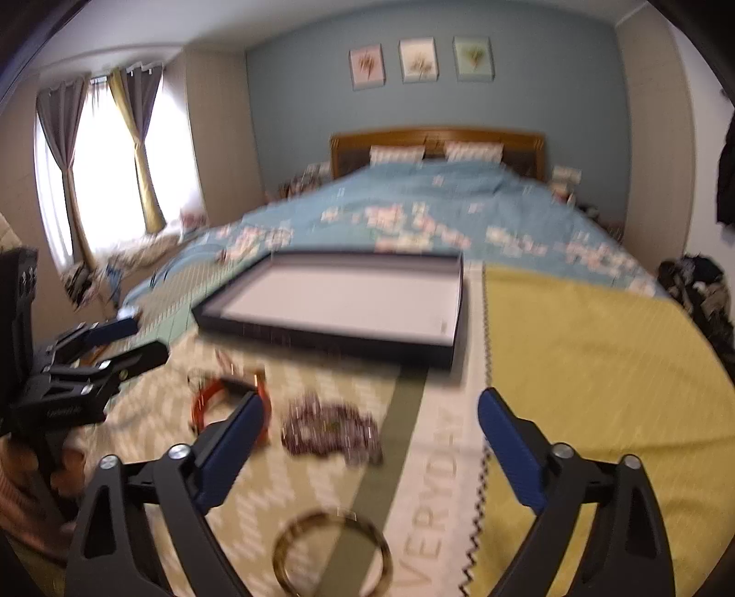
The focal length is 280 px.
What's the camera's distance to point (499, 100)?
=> Approximately 1535 mm.
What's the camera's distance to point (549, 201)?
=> Approximately 1136 mm.
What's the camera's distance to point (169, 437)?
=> Approximately 176 mm.
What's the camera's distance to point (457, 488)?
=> Approximately 138 mm.
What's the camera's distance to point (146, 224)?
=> Approximately 1857 mm.
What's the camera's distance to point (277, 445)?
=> Approximately 176 mm.
